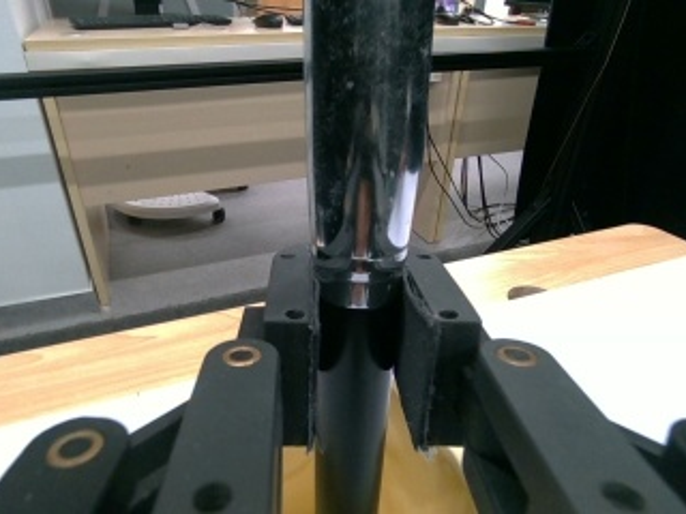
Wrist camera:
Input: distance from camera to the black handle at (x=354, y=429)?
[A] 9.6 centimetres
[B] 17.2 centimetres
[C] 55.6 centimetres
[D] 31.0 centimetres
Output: A
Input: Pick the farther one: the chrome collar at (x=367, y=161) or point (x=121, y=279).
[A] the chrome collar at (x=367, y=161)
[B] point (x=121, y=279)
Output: B
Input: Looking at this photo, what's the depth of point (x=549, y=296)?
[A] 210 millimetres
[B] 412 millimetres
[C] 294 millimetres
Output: B
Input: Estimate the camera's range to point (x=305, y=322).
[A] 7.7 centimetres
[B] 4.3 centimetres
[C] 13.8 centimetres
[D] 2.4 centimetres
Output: A
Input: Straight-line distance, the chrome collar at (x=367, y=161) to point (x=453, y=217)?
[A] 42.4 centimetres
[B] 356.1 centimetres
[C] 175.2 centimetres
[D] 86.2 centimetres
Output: C
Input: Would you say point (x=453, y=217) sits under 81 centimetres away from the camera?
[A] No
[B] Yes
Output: A
